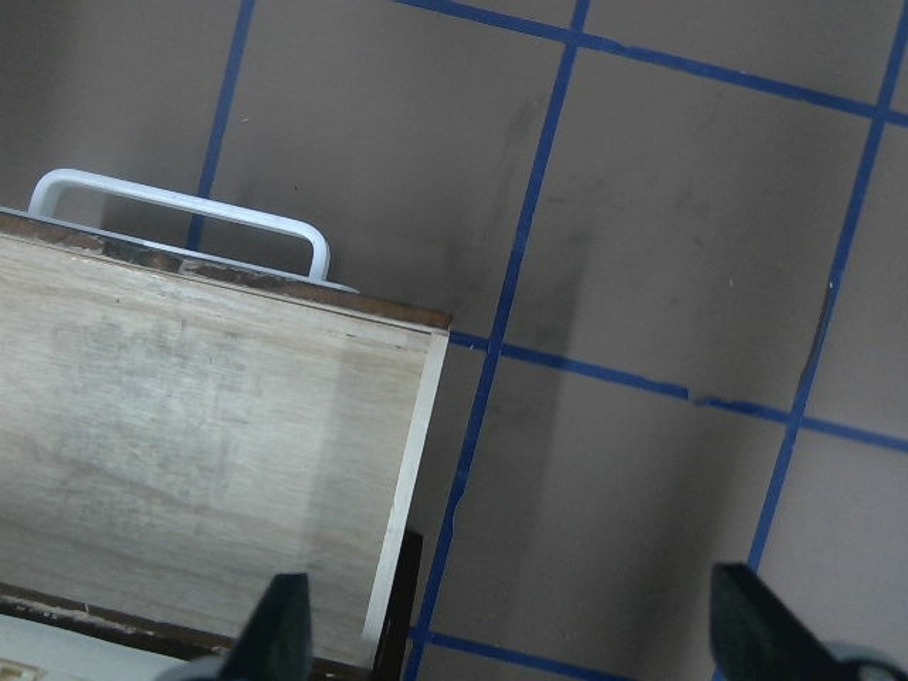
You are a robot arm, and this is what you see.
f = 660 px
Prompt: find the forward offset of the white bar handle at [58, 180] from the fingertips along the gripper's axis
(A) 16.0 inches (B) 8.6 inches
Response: B

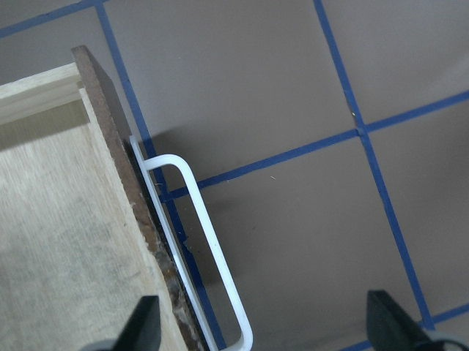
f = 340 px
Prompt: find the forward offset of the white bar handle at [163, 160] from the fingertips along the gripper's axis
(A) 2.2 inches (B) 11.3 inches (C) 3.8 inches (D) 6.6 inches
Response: C

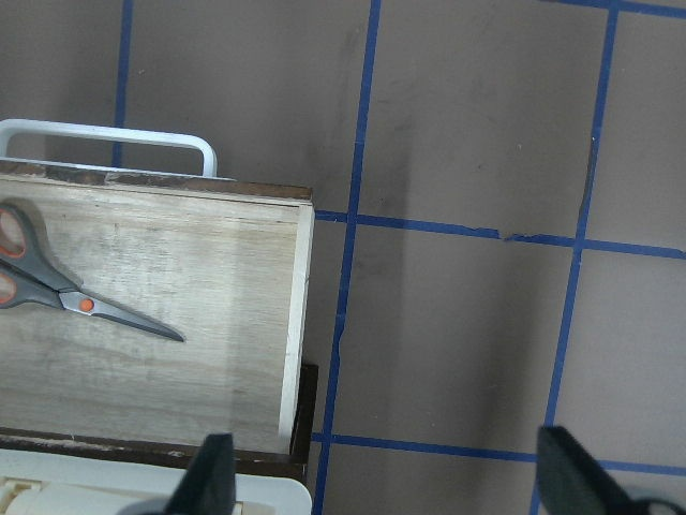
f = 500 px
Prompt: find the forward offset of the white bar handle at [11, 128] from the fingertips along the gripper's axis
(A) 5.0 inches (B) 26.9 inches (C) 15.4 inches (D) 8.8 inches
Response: D

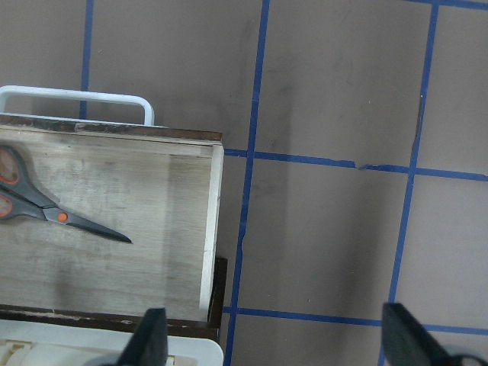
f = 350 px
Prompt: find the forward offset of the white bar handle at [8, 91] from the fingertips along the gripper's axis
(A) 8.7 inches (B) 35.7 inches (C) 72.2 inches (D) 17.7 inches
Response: A

